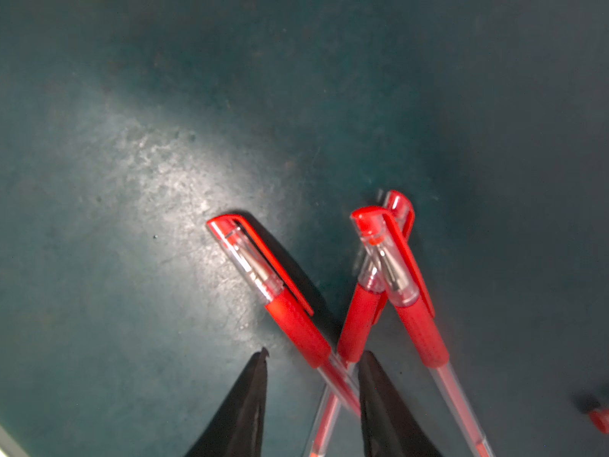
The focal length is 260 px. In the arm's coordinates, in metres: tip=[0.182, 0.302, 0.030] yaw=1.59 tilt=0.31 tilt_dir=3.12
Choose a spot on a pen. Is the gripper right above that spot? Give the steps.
Pen: pixel (247, 251)
Spot straight below the gripper: (308, 357)
Gap right in the picture ≈ -0.024 m
Gap up in the picture ≈ 0.039 m
Picture right, in the arm's axes = (cos(yaw), sin(yaw)) = (cos(1.59), sin(1.59)) = (-0.019, 1.000)
Picture up, in the arm's axes = (-sin(yaw), cos(yaw)) = (-1.000, -0.019)
Move = gap right · picture right + gap up · picture up = -0.024 · (-0.019, 1.000) + 0.039 · (-1.000, -0.019) = (-0.039, -0.025) m
Target = tip + move = (0.182, 0.302) + (-0.039, -0.025) = (0.143, 0.277) m
Length of the move = √((-0.039)² + (-0.025)²) = 0.046 m
Lined up (within 0.02 m)? 0.046 ≥ 0.02, so no
